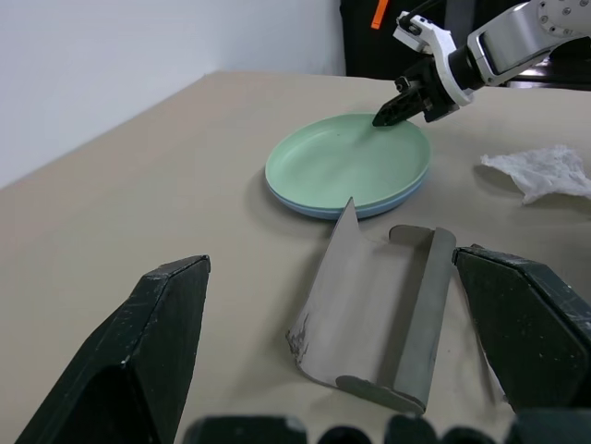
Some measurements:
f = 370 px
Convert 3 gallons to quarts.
Three gallons is 12 quarts.
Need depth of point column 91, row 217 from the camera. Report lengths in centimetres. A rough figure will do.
44
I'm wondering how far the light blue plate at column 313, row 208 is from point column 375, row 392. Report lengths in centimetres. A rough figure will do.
19
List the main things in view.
Stacked plates, curled cardboard, crumpled white item, robot arm, gripper fingers, table, wall.
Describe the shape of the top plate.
The top plate is round and shallow.
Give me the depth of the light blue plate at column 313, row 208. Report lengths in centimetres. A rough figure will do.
37
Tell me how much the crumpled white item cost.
Can't tell from the photo.
